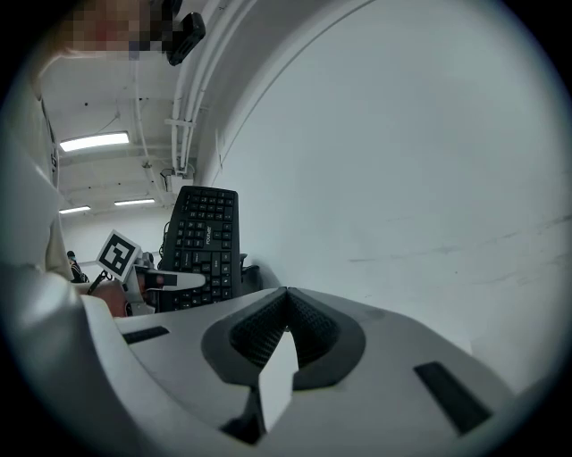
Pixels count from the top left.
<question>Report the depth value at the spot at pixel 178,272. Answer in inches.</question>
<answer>That's 7.3 in.</answer>
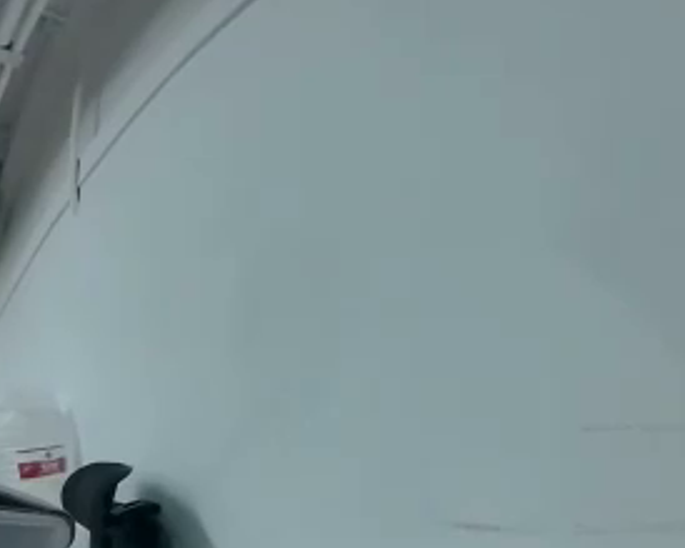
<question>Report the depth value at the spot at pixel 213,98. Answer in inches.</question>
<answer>That's 32.8 in.</answer>
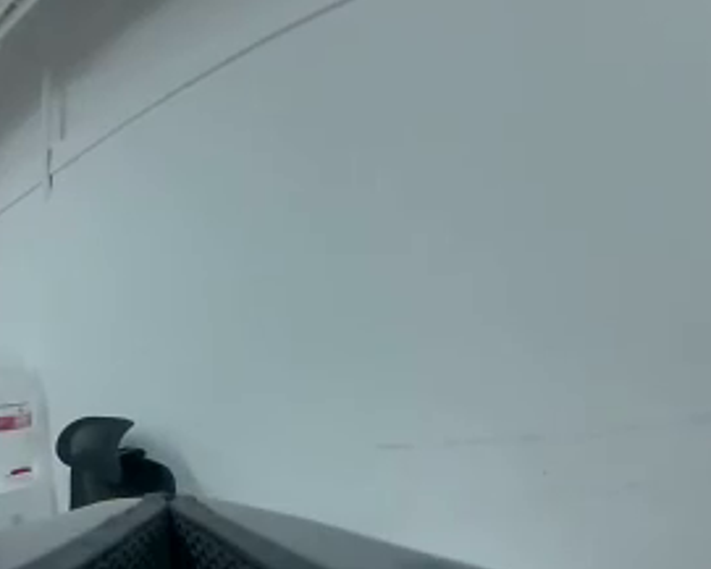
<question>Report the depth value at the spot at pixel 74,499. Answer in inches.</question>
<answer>That's 35.7 in.</answer>
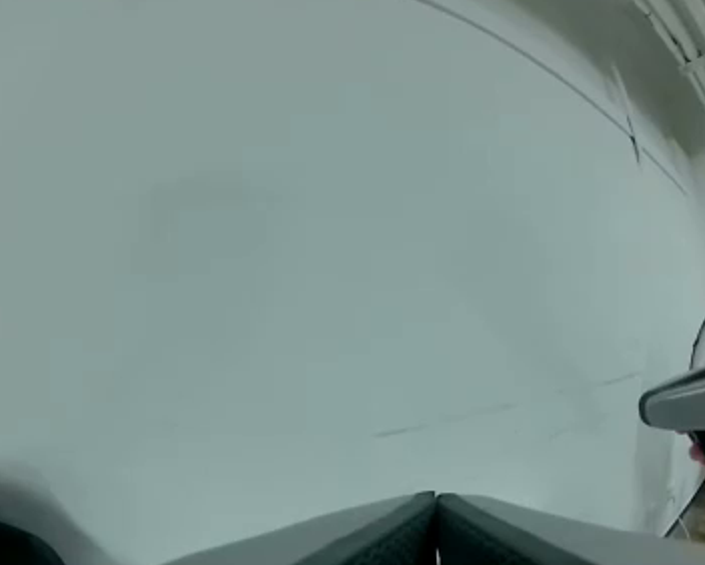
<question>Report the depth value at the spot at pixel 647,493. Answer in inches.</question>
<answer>That's 24.5 in.</answer>
